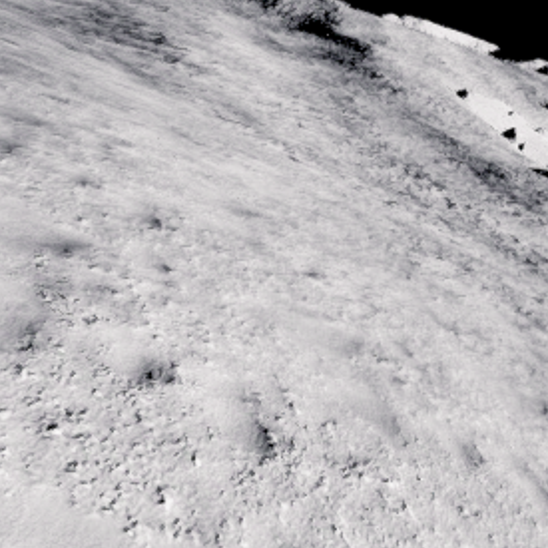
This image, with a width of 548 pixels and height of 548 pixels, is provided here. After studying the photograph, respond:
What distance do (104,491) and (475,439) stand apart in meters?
5.61

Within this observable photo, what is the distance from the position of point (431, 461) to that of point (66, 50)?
16.7m

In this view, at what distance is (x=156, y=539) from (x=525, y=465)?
235 inches

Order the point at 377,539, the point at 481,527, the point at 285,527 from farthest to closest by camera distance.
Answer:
the point at 481,527 > the point at 377,539 > the point at 285,527

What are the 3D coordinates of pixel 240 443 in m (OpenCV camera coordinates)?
(-0.31, 1.39, 5.21)

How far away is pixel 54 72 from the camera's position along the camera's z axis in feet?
46.0

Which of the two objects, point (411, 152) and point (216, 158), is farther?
point (411, 152)

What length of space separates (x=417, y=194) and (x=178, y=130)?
2839 cm

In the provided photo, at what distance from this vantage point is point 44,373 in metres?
4.49

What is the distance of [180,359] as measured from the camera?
5.82m

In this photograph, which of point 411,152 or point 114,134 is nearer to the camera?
point 114,134

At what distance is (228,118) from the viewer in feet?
83.2

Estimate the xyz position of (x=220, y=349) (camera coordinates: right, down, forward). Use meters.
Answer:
(-0.58, 0.77, 6.45)

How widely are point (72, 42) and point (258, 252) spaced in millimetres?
17128

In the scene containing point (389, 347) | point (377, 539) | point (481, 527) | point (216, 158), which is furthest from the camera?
point (216, 158)

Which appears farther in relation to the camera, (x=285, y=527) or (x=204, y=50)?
(x=204, y=50)

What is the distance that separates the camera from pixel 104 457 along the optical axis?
13.5 feet

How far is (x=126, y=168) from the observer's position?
1015cm

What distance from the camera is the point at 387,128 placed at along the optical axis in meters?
76.3

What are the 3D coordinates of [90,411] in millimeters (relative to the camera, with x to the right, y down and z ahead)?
(-1341, 996, 4431)

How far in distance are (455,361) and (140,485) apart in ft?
25.0

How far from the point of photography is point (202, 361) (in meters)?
6.02

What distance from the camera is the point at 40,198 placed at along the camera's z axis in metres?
7.17
